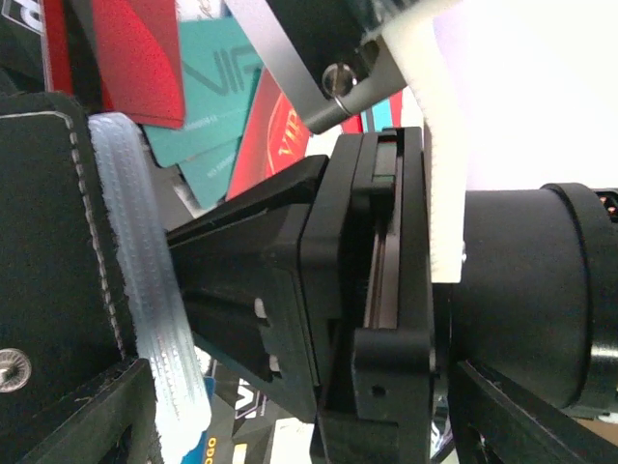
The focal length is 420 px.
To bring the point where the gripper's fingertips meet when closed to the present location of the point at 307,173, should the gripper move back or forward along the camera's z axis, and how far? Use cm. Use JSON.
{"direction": "forward", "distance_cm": 2.3}

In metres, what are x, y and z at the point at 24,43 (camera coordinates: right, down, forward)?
(-0.089, -0.058, 0.126)

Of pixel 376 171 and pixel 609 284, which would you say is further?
pixel 376 171

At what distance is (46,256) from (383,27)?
0.078 metres

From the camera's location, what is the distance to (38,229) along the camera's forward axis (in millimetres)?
83

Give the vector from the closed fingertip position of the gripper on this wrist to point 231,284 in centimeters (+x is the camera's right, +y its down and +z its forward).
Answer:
(-1.9, -2.1, 1.2)

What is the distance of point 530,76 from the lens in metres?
0.553

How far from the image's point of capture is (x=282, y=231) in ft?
0.315

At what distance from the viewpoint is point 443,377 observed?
0.315 ft

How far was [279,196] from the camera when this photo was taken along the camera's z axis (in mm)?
117

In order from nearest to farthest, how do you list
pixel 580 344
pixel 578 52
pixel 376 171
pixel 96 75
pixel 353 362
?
pixel 353 362 → pixel 580 344 → pixel 376 171 → pixel 96 75 → pixel 578 52

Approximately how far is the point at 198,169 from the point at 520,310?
140mm

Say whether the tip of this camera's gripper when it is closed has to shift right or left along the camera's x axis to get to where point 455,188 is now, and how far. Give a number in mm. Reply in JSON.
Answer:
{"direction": "right", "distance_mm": 27}

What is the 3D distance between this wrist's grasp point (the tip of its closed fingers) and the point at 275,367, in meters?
0.025

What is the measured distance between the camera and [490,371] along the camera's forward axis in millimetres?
84

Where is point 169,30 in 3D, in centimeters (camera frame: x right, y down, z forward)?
(-5.8, -8.3, 17.0)

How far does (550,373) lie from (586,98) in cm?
57.3

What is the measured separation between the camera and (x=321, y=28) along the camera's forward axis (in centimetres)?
6.7

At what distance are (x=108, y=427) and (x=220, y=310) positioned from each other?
0.066 metres

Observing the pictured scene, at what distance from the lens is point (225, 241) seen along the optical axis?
10.8 centimetres

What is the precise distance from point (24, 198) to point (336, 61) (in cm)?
6.6

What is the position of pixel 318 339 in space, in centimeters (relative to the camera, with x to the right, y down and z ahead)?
(0.2, 2.5, 9.9)

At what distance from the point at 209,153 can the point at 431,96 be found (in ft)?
0.447

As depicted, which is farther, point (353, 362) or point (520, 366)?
point (520, 366)

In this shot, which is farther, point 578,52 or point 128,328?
point 578,52

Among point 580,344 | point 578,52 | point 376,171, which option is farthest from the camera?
point 578,52

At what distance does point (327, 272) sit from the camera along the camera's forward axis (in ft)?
0.286
